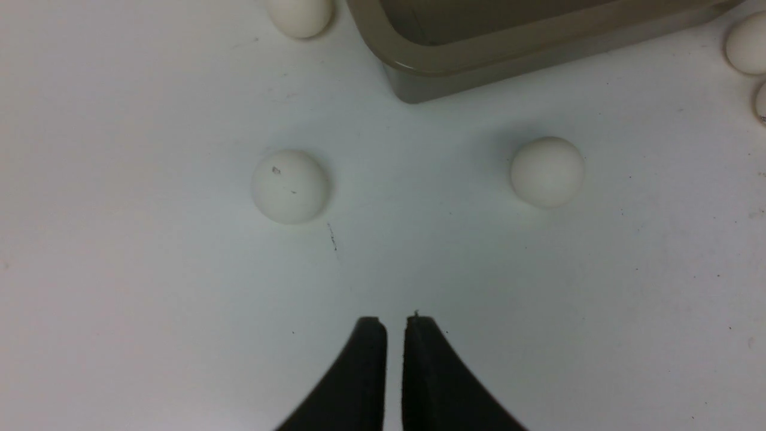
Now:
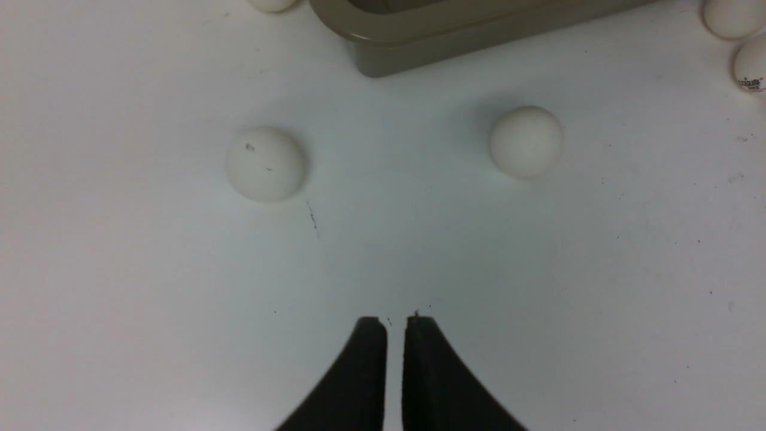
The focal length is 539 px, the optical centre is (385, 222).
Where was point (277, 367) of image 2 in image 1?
[294, 388]
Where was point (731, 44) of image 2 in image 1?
[753, 80]
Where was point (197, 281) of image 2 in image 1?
[218, 299]
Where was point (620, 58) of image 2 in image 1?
[641, 91]
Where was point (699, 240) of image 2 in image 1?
[718, 275]
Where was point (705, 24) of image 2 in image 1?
[727, 59]
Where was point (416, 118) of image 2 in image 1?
[438, 145]
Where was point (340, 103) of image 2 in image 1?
[364, 128]
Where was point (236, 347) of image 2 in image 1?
[254, 366]
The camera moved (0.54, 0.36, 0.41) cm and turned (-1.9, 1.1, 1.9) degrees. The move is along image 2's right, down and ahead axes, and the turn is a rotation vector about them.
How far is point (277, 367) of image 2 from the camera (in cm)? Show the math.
In image 1: (294, 388)
Lens distortion: small
Without the rotation = (294, 388) rotated by (1.9, -1.1, -1.9) degrees = (289, 372)
Shift in x = 289 - 277 = 12 px
Pixels from centre = 289 - 385 = -96 px
Depth = (focal length * move right - pixels from centre * move ahead) / shift = (539 * 0.54 - (-96) * 0.41) / 12 = (291.06 - (-39.36)) / 12 = 330.42 / 12 = 27.5 cm
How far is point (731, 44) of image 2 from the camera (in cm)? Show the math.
In image 1: (753, 80)
Lens distortion: small
Without the rotation = (753, 80) rotated by (1.9, -1.1, -1.9) degrees = (736, 51)
Shift in y = 51 - 44 = 7 px, too small to triangulate
Depth ≈ 37.9 cm
